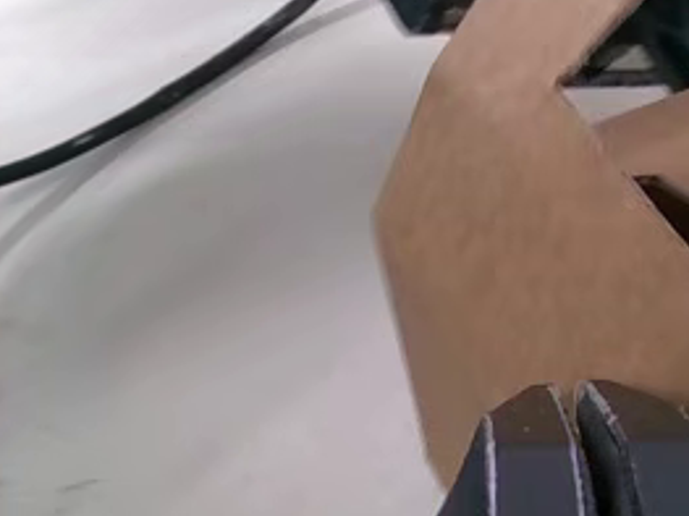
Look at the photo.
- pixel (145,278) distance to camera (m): 0.262
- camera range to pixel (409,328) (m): 0.134
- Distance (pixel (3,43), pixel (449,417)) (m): 0.266
